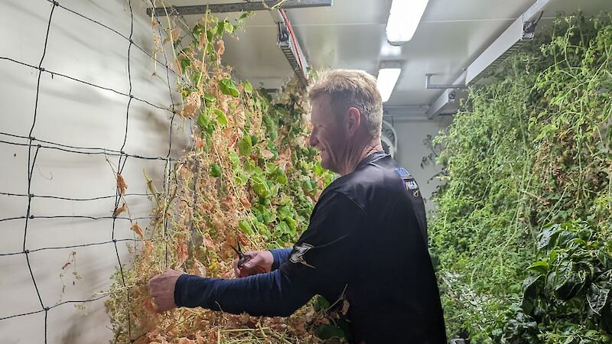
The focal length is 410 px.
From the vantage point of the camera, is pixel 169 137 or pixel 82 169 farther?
pixel 169 137

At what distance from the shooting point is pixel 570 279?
131cm

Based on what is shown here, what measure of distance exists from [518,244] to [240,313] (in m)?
1.73

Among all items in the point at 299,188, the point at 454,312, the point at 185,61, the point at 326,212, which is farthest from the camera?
the point at 299,188

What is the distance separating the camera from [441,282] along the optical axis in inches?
91.0

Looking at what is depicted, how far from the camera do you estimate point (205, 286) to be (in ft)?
3.40

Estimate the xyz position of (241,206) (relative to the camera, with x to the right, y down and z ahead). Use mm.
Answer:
(-251, 132, 1608)

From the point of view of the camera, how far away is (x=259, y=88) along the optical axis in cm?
262

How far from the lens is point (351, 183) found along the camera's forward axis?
1088mm

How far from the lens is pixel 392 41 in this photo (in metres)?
2.16

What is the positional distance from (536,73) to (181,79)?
189 centimetres

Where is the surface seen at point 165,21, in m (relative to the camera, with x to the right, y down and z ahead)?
(-0.60, -0.64, 1.75)

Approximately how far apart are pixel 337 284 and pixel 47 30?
962mm

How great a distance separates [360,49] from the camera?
2455mm

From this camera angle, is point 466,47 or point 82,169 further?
point 466,47

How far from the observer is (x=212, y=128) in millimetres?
1510

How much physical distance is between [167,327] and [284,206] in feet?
3.30

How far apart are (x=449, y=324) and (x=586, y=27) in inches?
62.2

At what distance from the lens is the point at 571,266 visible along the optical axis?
1328mm

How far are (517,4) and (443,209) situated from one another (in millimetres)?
1642

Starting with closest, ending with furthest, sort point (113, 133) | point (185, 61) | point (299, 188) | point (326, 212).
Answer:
1. point (326, 212)
2. point (113, 133)
3. point (185, 61)
4. point (299, 188)

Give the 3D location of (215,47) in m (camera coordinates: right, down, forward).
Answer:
(-0.38, -0.52, 1.74)

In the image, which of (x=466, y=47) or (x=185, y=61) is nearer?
(x=185, y=61)
